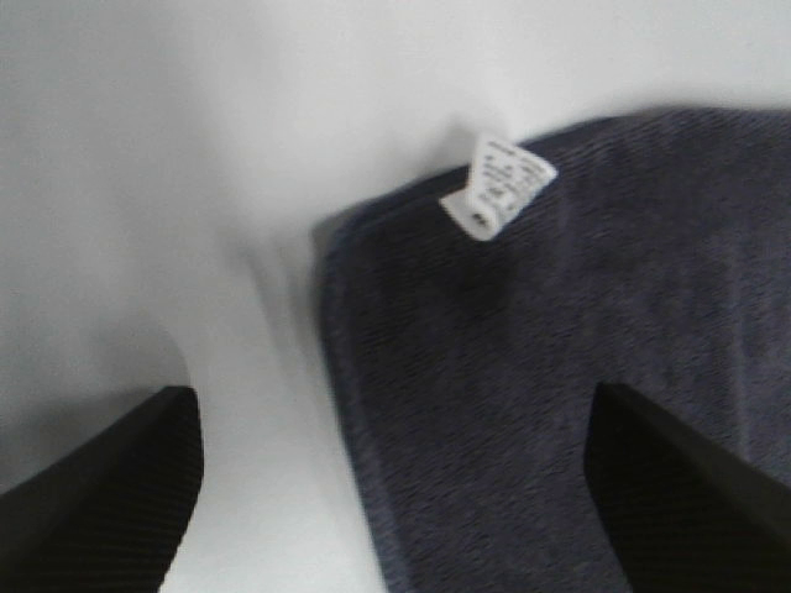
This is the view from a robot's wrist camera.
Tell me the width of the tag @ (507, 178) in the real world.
1.5 cm
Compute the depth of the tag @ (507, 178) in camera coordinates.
13.9 cm
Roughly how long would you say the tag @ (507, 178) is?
2.3 cm
